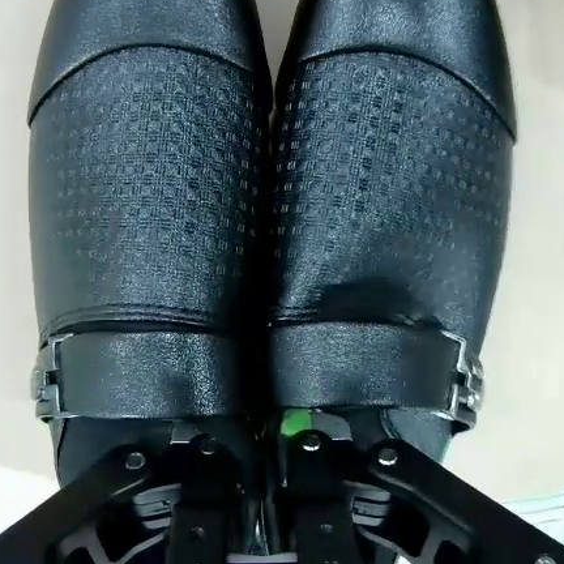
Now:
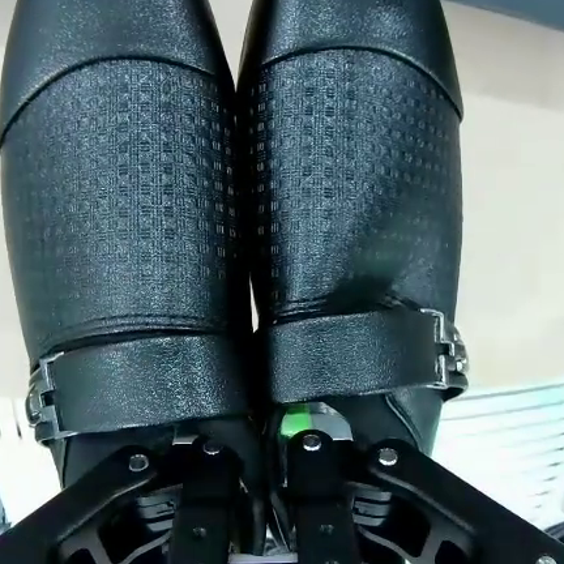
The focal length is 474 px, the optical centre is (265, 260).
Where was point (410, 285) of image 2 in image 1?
moved
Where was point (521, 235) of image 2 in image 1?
out of view
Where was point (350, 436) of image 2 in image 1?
moved
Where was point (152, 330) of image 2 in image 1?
moved
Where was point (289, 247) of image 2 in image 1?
moved
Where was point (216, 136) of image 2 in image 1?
moved
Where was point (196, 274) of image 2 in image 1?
moved
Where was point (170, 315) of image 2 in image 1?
moved
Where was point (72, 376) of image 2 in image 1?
moved
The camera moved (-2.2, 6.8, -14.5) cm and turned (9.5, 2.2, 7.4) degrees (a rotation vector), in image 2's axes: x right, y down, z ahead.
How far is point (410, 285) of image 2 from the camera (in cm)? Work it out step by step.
Match in image 1: it moved, so can't triangulate
Depth ≈ 12.2 cm
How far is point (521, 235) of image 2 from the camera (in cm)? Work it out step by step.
Match in image 1: out of view, so can't triangulate
Depth ≈ 36.6 cm
